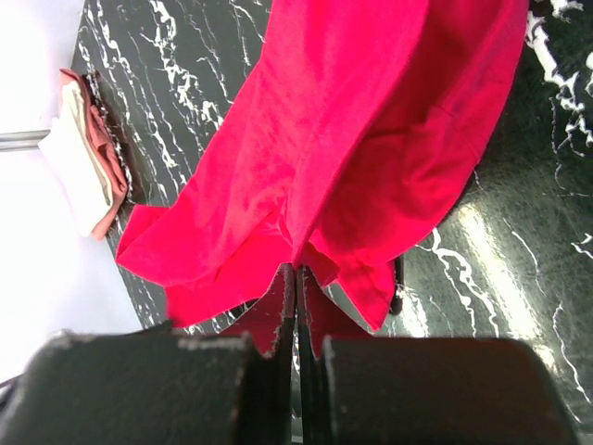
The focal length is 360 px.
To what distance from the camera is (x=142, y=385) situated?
3.2cm

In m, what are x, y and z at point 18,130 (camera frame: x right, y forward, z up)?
(-0.622, 0.793, 0.213)

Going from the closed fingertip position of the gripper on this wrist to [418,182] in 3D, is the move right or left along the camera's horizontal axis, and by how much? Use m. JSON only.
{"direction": "right", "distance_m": 0.083}

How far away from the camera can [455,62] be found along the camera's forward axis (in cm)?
21.2

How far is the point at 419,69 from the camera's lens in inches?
8.74

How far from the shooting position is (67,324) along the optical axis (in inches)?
29.54

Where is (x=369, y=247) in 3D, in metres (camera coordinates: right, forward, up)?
(0.054, 0.284, -0.017)

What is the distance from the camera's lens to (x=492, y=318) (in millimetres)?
253

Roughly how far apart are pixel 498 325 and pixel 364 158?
15.0 centimetres

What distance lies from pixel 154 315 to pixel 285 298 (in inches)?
27.11

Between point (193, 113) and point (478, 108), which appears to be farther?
point (193, 113)

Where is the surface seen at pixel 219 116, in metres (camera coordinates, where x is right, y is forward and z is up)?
(-0.092, 0.410, 0.125)

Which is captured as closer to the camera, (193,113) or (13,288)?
(193,113)

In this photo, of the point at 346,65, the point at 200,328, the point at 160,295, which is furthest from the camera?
the point at 160,295

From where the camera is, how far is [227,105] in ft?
1.295

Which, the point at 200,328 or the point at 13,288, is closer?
the point at 200,328

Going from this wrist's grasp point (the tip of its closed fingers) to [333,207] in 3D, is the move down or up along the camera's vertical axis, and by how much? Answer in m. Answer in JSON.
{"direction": "up", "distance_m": 0.034}

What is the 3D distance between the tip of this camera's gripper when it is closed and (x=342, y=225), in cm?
14.0

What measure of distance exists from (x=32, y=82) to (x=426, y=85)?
30.34 inches

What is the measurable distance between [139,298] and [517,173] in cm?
73.1

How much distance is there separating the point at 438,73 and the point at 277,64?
135mm

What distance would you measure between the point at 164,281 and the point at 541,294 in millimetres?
410

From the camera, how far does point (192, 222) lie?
47.0 centimetres

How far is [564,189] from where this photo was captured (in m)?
0.205

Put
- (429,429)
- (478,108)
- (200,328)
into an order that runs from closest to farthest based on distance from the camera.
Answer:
(429,429)
(478,108)
(200,328)

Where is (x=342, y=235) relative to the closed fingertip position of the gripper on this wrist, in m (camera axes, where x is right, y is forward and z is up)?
(0.035, 0.136, 0.013)

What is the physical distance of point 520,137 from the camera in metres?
0.214
